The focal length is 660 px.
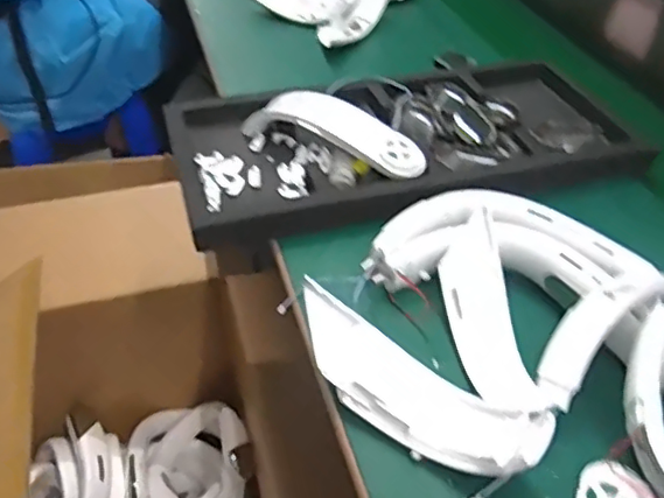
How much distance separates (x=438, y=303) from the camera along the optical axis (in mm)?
503

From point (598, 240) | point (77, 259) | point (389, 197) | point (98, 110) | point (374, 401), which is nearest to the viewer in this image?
point (374, 401)

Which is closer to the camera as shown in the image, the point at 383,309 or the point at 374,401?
the point at 374,401

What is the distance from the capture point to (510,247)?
523 mm

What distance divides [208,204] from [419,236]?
0.189m

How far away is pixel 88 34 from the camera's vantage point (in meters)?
1.202

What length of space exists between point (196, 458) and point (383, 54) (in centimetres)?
66.1

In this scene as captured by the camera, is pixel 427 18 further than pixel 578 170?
Yes

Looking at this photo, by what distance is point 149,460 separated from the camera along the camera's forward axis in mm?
978

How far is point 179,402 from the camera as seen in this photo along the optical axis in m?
0.998

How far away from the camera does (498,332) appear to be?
18.99 inches

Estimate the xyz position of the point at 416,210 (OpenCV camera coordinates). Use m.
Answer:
(0.069, -0.032, 0.545)

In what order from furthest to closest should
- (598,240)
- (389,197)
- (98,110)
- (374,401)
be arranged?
(98,110)
(389,197)
(598,240)
(374,401)

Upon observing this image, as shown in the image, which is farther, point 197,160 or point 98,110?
point 98,110

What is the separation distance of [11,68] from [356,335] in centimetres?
103.1

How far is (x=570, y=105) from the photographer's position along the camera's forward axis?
2.352ft

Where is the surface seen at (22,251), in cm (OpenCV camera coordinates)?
(-42.0, 0.3, 88.7)

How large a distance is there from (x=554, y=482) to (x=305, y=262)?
25.6 centimetres

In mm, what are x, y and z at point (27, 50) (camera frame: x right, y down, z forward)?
(-551, -359, 1172)

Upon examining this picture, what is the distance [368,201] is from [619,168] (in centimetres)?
25.6

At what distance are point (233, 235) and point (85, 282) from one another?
0.452 m

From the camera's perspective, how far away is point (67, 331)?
876 millimetres

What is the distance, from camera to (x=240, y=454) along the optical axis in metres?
0.875
